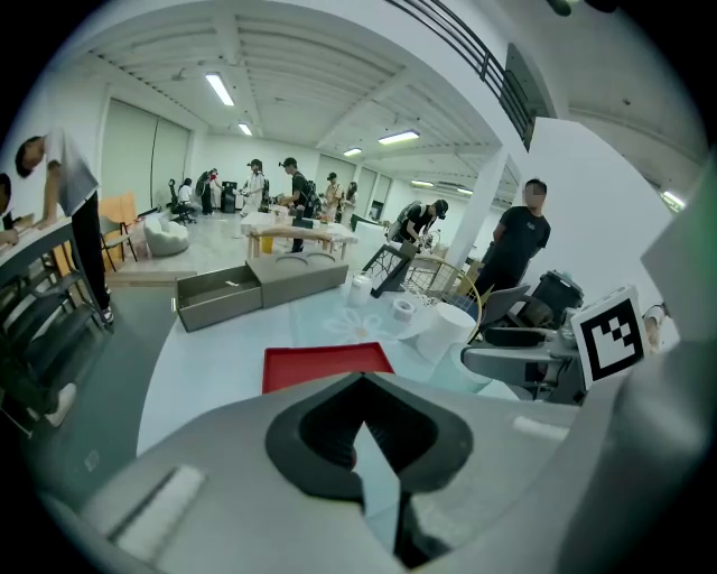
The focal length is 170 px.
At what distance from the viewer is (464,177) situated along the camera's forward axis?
3401mm

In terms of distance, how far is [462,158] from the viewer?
8.070ft

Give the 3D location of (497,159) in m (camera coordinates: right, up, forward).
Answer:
(1.787, 1.694, 1.521)

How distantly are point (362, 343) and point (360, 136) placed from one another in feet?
15.38

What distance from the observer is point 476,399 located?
0.06 metres

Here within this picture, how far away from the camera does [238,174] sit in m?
3.58

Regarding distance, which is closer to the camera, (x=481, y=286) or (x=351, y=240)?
(x=481, y=286)

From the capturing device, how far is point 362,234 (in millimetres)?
4165

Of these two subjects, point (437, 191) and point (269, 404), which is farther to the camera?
point (437, 191)

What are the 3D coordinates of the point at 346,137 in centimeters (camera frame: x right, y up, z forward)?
(-35.5, 376.7, 335.9)

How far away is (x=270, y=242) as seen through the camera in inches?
99.97

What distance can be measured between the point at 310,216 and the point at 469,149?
2.87m

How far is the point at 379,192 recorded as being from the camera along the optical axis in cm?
511.8

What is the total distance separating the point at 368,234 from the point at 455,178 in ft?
9.09

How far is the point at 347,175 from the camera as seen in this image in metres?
4.89

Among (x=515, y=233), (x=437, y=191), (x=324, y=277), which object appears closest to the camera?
(x=324, y=277)

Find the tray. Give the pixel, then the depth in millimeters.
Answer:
(324, 364), 252 millimeters

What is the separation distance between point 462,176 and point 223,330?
513.4cm
